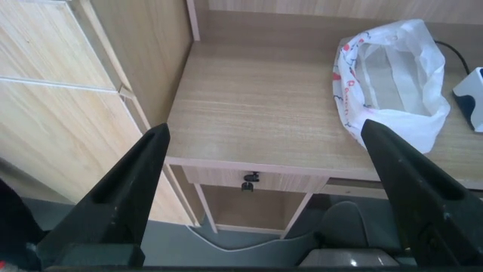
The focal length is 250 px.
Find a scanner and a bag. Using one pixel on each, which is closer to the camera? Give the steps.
Scanner: pixel (471, 90), depth ≈ 48.4 cm
Bag: pixel (389, 75), depth ≈ 55.6 cm
Compare the depths: 48.4 < 55.6
Answer: scanner
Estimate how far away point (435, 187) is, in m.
0.089
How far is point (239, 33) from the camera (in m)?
0.633
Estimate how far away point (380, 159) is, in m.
0.116
